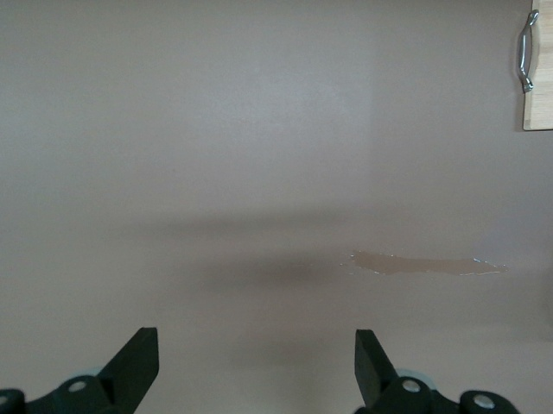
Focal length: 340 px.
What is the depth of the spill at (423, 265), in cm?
61.2
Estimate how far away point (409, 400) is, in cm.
9.7
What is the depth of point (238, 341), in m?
0.60
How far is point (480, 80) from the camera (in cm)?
52.8
